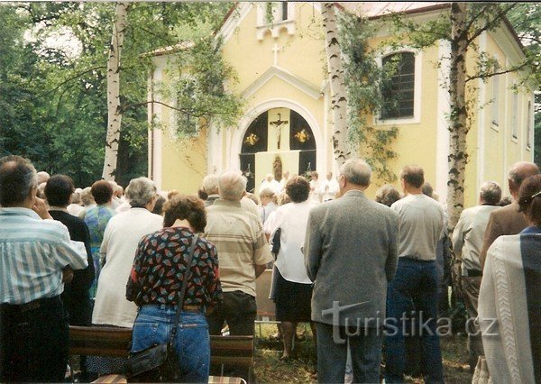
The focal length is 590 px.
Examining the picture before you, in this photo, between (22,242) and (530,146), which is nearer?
(22,242)

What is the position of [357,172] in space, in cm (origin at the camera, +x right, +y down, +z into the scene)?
(59, -13, 398)

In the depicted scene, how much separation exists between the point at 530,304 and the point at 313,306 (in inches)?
62.9

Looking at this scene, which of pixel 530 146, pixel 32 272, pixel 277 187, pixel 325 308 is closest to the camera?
pixel 32 272

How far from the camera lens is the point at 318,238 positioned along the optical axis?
12.7 feet

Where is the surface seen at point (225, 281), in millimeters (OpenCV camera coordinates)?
(-332, 668, 4402)

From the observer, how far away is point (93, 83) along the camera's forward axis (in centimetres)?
529

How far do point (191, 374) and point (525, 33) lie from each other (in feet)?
13.2

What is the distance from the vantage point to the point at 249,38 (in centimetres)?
540

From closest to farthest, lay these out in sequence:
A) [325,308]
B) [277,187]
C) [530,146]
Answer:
1. [325,308]
2. [530,146]
3. [277,187]

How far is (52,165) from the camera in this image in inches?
192

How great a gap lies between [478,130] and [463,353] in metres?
2.15

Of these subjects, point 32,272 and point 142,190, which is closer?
point 32,272

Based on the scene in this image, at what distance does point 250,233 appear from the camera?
445cm

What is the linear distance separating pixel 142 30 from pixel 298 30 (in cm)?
150

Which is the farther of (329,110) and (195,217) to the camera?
(329,110)

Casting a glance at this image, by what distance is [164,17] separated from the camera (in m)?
5.20

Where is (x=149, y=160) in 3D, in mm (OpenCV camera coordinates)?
(-1077, -284, 5250)

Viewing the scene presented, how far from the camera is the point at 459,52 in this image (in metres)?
5.55

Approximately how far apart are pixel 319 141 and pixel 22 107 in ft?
9.12

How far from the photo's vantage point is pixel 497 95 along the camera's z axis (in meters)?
5.38

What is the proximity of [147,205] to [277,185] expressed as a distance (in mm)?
1730

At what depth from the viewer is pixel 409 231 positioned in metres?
4.85
